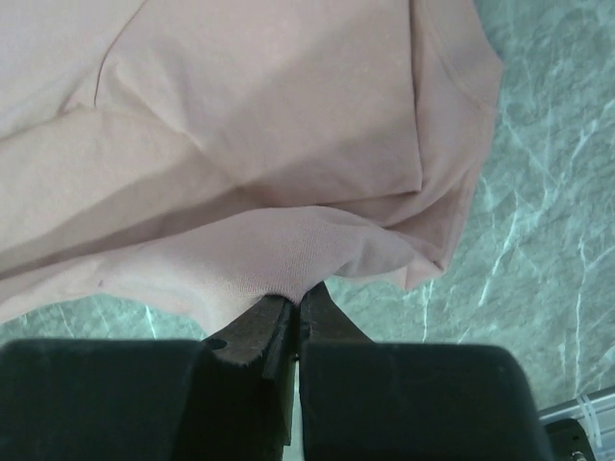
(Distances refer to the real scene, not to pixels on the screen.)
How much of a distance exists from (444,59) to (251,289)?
194 millimetres

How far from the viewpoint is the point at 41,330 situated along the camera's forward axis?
322 mm

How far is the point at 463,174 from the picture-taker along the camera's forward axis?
25.5cm

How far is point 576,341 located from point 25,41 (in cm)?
46.2

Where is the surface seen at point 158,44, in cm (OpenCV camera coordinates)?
(-9.8, -11.5, 23.3)

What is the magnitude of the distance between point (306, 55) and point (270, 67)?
0.93 inches

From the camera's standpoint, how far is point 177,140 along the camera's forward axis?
257mm

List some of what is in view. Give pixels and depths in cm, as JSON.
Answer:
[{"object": "cloth", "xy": [259, 144], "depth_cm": 25.7}]

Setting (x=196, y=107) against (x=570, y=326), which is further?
(x=570, y=326)

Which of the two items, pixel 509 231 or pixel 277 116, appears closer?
pixel 277 116

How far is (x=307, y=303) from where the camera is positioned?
0.336 ft

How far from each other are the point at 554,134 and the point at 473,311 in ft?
0.477

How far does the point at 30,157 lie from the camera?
263mm

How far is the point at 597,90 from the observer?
0.785ft

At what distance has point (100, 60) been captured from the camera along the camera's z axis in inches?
9.35

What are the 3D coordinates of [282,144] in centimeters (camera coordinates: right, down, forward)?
(-2.2, -5.7, 25.6)

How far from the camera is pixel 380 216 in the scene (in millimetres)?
262
